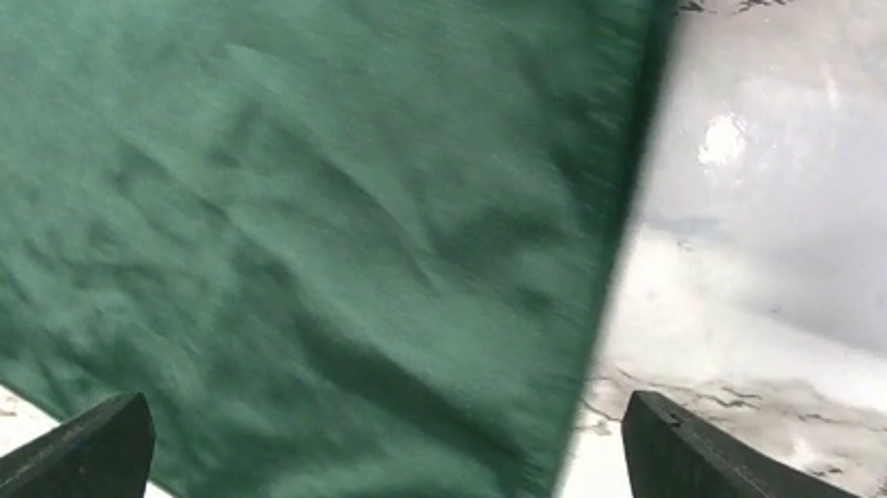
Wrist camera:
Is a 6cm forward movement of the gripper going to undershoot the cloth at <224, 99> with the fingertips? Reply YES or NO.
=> YES
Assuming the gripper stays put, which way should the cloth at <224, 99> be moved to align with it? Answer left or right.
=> right
